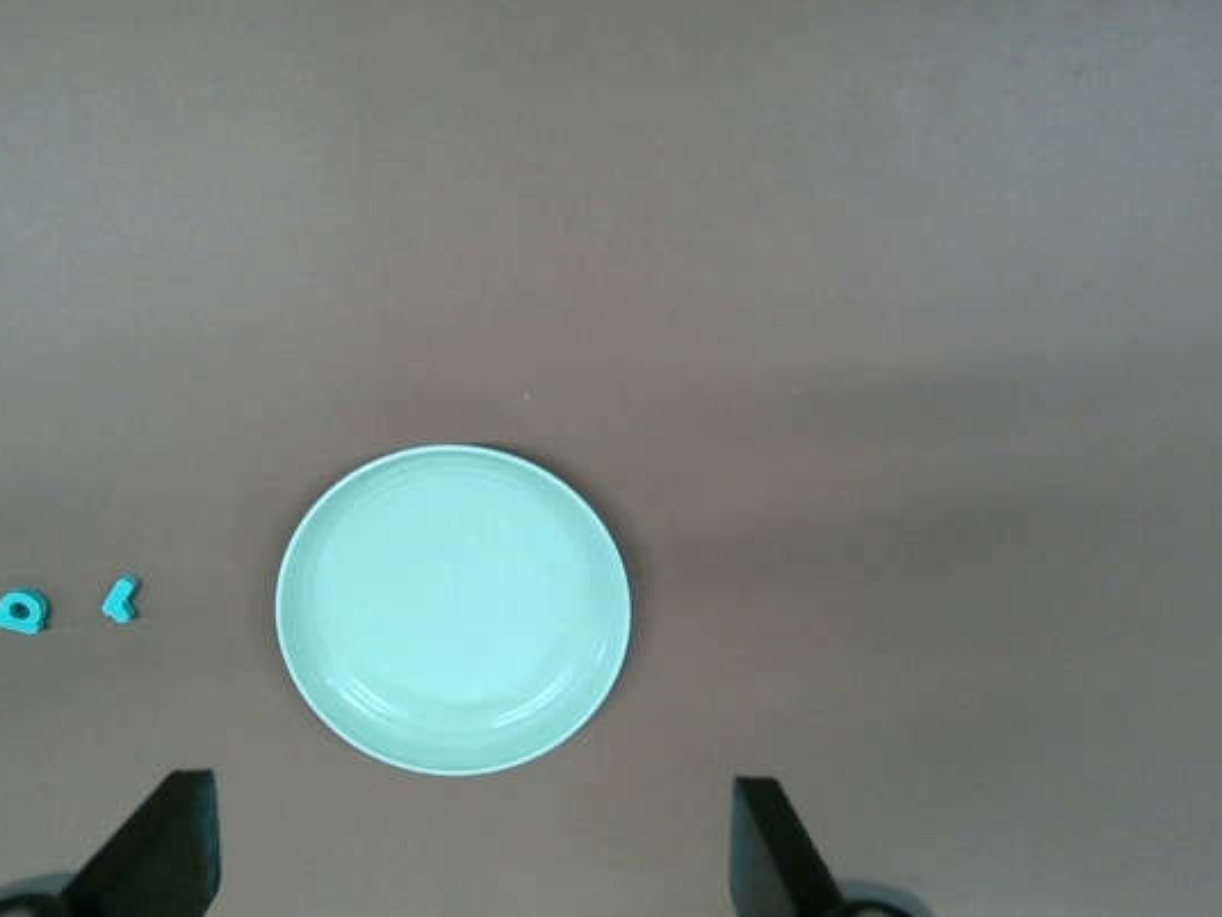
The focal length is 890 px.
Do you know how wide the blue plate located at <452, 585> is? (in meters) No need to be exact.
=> 0.20
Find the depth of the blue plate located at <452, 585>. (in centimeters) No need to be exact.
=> 51
